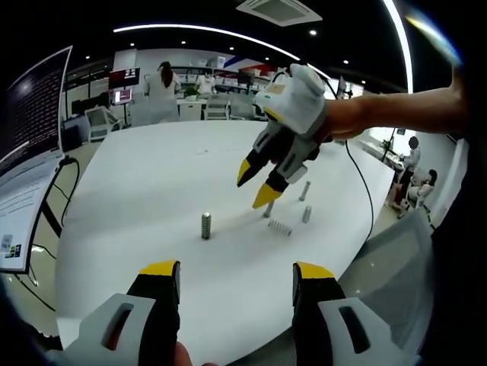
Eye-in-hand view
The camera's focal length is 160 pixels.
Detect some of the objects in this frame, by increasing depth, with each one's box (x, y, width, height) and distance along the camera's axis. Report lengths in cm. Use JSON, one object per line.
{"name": "metal bolt", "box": [202, 213, 10, 26], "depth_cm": 24.9}
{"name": "metal spring", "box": [268, 220, 24, 16], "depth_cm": 32.9}
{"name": "metal bolt", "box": [302, 206, 10, 17], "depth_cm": 36.9}
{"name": "white office chair", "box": [230, 94, 26, 26], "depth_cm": 225.7}
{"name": "white office chair", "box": [204, 94, 25, 26], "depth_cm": 281.8}
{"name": "black computer monitor", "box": [237, 70, 18, 15], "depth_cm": 355.8}

